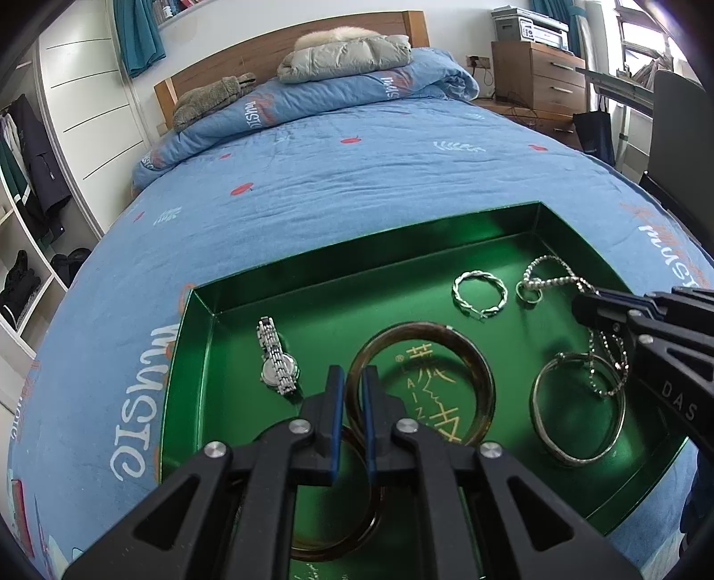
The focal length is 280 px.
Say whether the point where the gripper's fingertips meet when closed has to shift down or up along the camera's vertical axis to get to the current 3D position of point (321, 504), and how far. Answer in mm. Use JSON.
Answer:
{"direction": "down", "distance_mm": 65}

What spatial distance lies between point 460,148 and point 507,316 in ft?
1.23

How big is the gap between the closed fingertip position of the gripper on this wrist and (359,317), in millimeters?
54

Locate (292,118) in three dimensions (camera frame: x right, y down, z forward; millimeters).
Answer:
(-233, -697, 864)

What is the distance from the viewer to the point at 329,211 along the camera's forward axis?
294 mm

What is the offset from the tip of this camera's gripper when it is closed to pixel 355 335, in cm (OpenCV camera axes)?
(0.2, -1.3, 4.1)

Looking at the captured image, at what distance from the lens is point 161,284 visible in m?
0.27

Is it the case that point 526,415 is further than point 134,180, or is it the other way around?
point 134,180

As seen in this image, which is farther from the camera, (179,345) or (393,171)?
(393,171)

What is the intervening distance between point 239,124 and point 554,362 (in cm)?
116.1

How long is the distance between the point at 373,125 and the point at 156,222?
554 millimetres

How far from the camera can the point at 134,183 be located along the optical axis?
86.5 centimetres

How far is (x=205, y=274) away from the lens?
10.09 inches

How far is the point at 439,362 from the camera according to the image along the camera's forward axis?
0.15 metres

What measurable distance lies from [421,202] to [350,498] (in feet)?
0.90

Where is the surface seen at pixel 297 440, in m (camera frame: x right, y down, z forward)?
(-0.016, 0.040, 0.070)

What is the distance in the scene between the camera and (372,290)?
19.2cm

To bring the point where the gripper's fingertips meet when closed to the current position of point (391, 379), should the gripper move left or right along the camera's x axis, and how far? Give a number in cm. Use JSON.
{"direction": "right", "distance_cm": 2.1}

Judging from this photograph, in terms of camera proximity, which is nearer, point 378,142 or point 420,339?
point 420,339

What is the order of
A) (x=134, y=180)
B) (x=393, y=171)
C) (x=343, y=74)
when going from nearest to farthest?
(x=393, y=171) < (x=343, y=74) < (x=134, y=180)

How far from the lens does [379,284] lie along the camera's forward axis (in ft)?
0.64

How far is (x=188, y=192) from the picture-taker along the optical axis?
507 millimetres

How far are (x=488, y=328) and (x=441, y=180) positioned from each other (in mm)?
234

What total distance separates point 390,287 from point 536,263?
12.0 cm

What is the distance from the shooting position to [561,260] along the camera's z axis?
0.578ft

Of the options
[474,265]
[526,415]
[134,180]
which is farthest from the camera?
[134,180]

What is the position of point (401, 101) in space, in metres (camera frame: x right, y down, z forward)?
(0.188, -0.774, 0.846)
